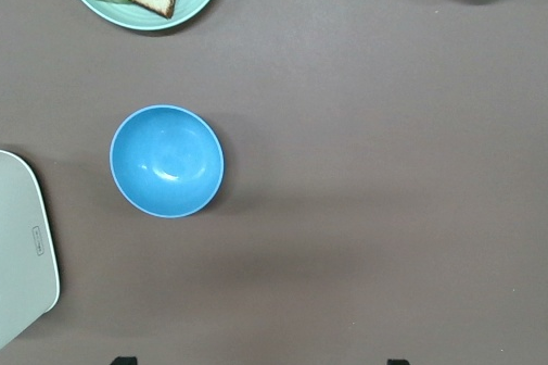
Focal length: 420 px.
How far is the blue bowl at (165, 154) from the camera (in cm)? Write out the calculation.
Real size ≈ 13.3 cm
Opposite edges: (166, 105), (166, 217)
Size in the image = 217 - 105 = 112 px
Depth = focal length × real size / size in the image = 420 × 13.3 / 112 = 49.9 cm
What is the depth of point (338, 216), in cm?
57.5
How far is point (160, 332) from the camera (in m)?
0.616
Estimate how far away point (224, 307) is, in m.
0.607
